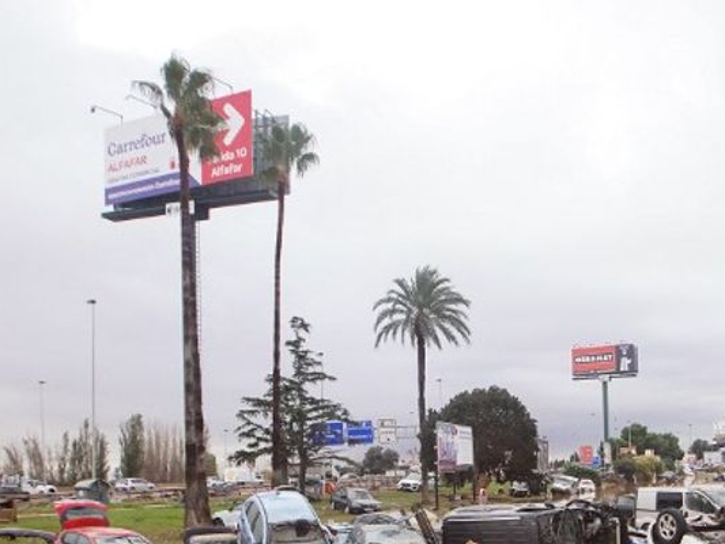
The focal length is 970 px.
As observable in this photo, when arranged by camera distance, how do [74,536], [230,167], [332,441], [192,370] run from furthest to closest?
[332,441] → [230,167] → [192,370] → [74,536]

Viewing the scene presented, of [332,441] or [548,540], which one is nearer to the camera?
[548,540]

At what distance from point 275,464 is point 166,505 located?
11.8 m

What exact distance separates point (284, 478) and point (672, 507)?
20296 mm

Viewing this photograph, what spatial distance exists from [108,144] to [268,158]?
11.9 meters

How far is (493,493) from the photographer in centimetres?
6619

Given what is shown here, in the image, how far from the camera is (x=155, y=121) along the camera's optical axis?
5354cm

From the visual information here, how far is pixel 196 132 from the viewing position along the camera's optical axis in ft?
119

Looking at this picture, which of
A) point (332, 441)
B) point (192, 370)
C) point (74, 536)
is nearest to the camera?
point (74, 536)

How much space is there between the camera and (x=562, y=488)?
58777mm

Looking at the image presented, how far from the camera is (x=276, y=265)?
45.5 m

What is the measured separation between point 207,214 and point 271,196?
520cm

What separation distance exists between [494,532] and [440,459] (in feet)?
99.9

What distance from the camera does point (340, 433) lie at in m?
78.6

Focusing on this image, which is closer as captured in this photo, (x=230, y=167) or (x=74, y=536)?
(x=74, y=536)

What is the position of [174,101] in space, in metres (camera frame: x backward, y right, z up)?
(-35.13, -6.06, 5.62)

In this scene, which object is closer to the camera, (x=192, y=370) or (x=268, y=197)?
(x=192, y=370)

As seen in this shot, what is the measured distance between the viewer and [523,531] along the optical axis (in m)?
24.3

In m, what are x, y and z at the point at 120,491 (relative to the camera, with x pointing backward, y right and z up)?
(-71.68, -16.69, -15.67)

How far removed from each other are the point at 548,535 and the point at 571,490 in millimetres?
34501

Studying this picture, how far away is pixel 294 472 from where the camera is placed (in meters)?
75.8

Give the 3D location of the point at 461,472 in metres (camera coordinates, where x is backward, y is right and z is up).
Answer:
(-65.86, 6.84, -13.81)

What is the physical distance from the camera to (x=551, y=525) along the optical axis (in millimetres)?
23907
